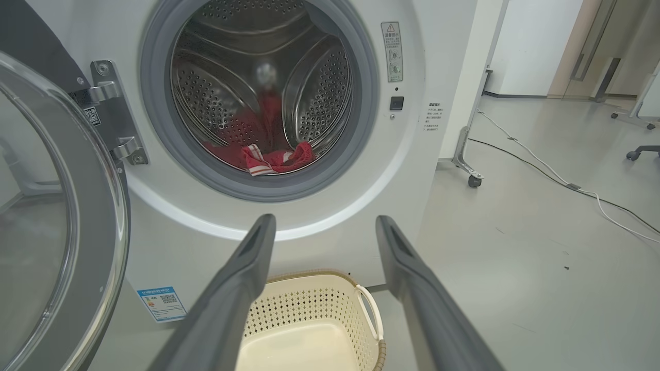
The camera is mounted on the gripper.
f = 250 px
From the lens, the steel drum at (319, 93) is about 651 mm away.
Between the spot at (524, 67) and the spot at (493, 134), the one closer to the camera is the spot at (493, 134).
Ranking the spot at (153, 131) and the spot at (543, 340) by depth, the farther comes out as the spot at (543, 340).
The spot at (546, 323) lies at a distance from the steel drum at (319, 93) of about 779 mm.
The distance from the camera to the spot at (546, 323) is 563 mm.
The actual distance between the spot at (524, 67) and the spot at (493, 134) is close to 1704 mm.
